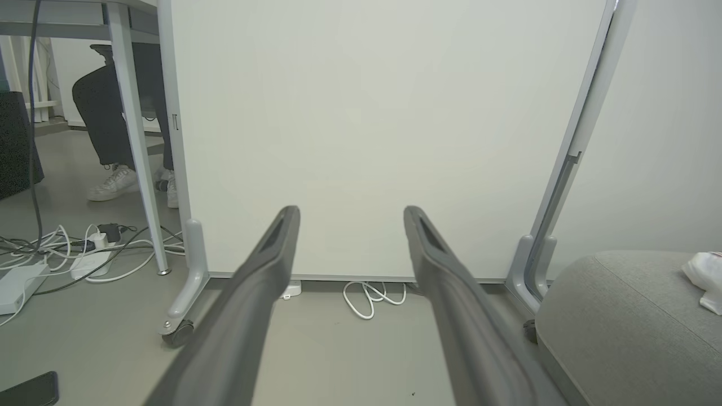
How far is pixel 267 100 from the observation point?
637 mm

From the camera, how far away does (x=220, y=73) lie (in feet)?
2.00

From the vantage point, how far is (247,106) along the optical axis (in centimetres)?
63.9

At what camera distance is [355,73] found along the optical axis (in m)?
0.63

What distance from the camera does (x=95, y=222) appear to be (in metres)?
1.17

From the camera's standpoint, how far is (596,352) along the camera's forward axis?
480 millimetres

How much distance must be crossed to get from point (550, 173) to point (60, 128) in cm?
374.7

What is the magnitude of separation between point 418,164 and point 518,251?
0.44 metres

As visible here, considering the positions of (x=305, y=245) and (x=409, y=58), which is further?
(x=305, y=245)

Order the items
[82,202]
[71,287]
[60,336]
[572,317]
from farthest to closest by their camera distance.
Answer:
[82,202] > [71,287] > [60,336] > [572,317]

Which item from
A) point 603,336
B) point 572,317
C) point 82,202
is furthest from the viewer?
point 82,202

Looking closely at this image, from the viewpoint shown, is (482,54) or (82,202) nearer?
(482,54)

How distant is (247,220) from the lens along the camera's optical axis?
744 millimetres

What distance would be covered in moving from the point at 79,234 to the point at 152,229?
1.818 feet

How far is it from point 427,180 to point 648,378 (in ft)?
1.77

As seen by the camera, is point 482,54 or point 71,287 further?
point 71,287

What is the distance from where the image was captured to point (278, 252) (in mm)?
81

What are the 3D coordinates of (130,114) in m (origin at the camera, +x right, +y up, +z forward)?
(-0.607, 0.209, 0.707)

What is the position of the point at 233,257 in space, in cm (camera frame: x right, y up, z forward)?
(-36.2, -18.2, 78.2)

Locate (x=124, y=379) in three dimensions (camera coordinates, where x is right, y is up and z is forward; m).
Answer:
(-0.505, -0.397, 0.560)

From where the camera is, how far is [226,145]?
668mm

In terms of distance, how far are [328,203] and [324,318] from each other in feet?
1.08

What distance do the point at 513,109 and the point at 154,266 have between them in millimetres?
1191
